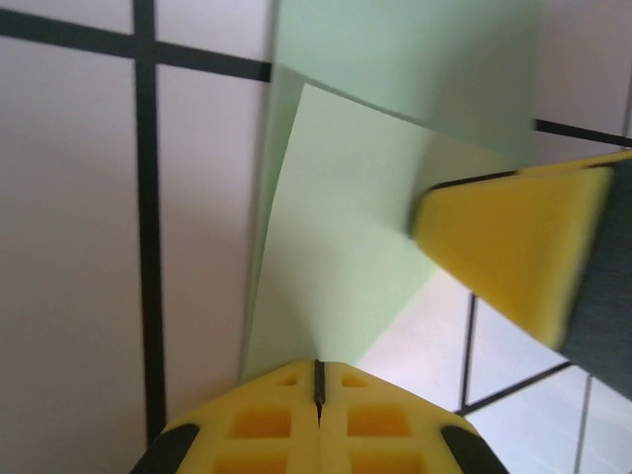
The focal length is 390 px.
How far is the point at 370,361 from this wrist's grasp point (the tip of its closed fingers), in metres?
0.020

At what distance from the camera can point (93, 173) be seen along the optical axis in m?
0.066

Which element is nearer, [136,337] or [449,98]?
[136,337]

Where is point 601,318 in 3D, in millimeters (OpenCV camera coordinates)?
(52, 14, 70)

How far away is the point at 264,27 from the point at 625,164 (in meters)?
0.071

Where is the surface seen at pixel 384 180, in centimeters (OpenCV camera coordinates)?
(1.8, -1.5, 10.1)

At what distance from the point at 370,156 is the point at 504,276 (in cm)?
4.2

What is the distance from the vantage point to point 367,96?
0.094 metres

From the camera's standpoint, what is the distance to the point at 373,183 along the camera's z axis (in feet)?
0.326

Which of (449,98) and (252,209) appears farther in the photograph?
(449,98)

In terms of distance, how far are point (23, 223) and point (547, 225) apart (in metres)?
0.091

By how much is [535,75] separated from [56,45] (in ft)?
0.450

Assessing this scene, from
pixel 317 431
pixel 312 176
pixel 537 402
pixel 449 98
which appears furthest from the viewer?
pixel 537 402

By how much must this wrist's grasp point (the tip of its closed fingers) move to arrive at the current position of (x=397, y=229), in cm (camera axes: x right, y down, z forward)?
(2.1, -3.7, 1.2)

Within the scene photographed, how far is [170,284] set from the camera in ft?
0.249

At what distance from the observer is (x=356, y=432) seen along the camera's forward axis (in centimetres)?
7.3

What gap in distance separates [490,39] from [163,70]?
3.80 inches

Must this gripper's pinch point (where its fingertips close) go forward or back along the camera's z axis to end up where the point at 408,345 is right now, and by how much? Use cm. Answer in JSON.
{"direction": "forward", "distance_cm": 2.2}

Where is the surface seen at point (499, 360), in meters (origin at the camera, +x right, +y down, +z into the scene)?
(0.069, 0.045, 0.144)

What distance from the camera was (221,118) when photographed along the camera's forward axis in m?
0.076

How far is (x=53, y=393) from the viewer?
6.8 cm

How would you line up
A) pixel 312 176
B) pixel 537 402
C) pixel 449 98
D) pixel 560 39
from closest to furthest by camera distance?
pixel 312 176, pixel 449 98, pixel 560 39, pixel 537 402

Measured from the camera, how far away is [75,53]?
0.062 meters

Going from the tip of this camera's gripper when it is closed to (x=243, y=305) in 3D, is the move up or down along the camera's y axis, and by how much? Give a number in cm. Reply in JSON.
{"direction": "up", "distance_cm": 2.0}

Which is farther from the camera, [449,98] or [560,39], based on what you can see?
[560,39]

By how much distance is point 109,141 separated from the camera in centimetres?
6.7

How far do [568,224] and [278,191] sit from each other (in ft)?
0.185
